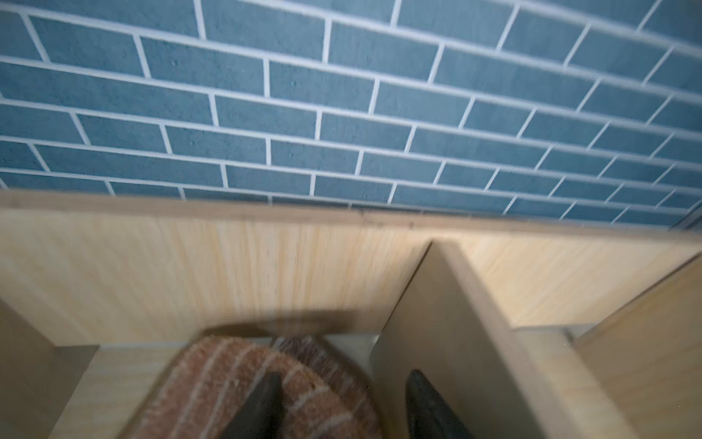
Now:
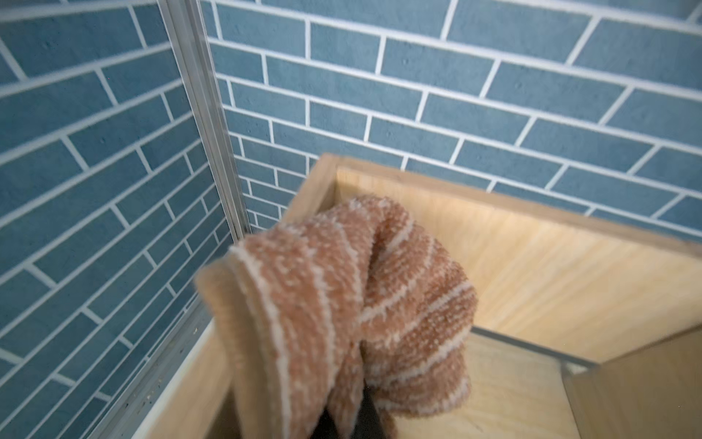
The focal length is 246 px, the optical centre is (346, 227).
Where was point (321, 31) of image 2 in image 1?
[51, 28]
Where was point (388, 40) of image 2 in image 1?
[143, 39]
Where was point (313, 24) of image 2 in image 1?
[34, 19]
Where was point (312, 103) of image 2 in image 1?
[81, 117]
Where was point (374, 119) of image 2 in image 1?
[168, 128]
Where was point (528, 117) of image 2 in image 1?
[314, 112]
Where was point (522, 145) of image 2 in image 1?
[320, 137]
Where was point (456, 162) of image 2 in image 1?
[273, 162]
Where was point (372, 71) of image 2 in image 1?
[141, 75]
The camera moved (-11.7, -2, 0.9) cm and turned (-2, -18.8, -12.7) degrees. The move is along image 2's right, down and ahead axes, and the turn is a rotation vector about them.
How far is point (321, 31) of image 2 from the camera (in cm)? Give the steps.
Match in image 1: (51, 28)
Lens distortion: small, but non-square pixels can throw off triangulation
Depth by eye ≈ 28.7 cm
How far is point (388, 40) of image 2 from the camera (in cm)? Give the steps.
Match in image 1: (143, 39)
Lens distortion: small, but non-square pixels can throw off triangulation
Depth by eye ≈ 27.2 cm
